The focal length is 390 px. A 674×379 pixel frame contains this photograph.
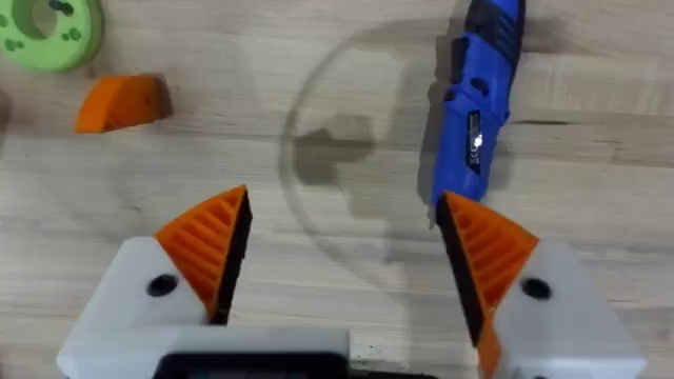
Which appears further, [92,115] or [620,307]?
[620,307]

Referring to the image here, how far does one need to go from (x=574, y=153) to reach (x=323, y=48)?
0.243 m

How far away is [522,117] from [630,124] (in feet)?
0.310

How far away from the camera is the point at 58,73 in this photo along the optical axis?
13.54 inches

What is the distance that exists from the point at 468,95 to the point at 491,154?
5.2cm

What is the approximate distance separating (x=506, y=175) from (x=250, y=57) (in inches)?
9.98

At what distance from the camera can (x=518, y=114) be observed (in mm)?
341

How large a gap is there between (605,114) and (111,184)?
0.458 meters

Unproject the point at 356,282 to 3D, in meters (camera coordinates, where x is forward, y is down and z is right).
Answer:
(0.389, 0.100, 0.015)

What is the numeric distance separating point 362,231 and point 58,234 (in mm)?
305

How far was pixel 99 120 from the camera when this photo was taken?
0.268m

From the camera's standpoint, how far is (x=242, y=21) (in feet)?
1.075

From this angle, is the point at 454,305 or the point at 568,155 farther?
the point at 454,305

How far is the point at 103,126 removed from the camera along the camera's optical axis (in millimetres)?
269

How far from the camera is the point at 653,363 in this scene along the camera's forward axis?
0.402 metres

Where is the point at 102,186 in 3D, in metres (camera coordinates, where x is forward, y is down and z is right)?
(0.371, 0.003, -0.231)

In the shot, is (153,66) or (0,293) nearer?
(153,66)

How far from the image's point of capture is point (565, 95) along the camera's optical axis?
0.335 m

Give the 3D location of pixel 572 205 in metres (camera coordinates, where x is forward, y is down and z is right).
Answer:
(0.361, 0.021, 0.216)

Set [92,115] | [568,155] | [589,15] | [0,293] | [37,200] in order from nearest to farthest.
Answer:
[92,115] → [589,15] → [568,155] → [37,200] → [0,293]

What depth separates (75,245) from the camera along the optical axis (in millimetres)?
389

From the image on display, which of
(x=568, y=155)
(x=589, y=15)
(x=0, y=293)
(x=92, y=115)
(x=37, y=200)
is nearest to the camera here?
(x=92, y=115)

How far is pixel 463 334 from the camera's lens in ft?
1.315
